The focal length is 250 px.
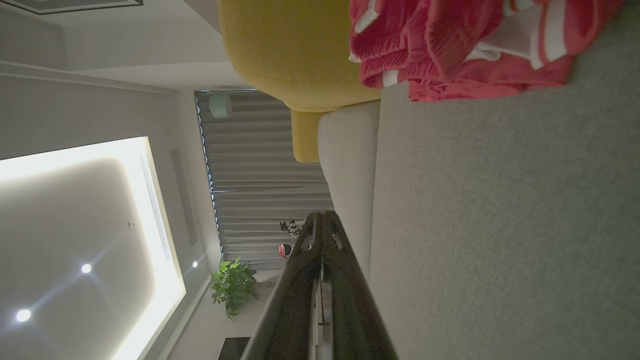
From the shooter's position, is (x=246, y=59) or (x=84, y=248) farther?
(x=84, y=248)

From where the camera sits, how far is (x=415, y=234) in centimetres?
25.7

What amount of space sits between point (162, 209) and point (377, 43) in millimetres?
3558

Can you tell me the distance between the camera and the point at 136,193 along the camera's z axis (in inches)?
108.85

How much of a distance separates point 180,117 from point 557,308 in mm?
4327

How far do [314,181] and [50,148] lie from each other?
297.5cm

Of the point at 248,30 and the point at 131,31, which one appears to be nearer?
the point at 248,30

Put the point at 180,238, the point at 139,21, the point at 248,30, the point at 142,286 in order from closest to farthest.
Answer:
the point at 248,30
the point at 139,21
the point at 142,286
the point at 180,238

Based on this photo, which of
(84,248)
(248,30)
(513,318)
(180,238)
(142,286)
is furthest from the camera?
(180,238)

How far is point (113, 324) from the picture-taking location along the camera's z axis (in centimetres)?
232.2

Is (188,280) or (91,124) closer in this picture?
(91,124)

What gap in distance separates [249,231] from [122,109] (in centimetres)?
245.0

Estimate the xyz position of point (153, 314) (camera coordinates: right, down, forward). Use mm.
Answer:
(-2031, 1404, 2947)

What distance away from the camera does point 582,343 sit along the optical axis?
0.347 ft

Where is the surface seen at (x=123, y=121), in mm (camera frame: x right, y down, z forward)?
(-2067, -822, 2526)

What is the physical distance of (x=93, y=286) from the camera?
7.058ft

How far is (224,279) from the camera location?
139.08 inches

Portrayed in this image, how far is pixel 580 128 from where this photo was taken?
0.103 metres

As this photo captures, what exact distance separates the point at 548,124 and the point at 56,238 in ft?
9.010

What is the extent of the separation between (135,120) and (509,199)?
3.498 m

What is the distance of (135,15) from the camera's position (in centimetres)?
149.0

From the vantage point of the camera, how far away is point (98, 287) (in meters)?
2.202

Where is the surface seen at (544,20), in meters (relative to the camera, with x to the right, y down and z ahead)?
(0.099, -0.080, 0.102)
